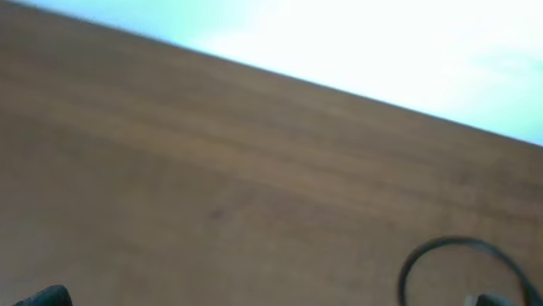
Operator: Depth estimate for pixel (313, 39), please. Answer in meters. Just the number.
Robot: 0.460
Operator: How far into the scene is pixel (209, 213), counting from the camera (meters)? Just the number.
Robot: 0.464
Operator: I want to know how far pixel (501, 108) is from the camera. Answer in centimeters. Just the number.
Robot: 46.5
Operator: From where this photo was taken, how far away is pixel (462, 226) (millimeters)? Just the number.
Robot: 465
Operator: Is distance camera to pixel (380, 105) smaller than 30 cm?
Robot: No.
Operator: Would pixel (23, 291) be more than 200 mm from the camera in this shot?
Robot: Yes.
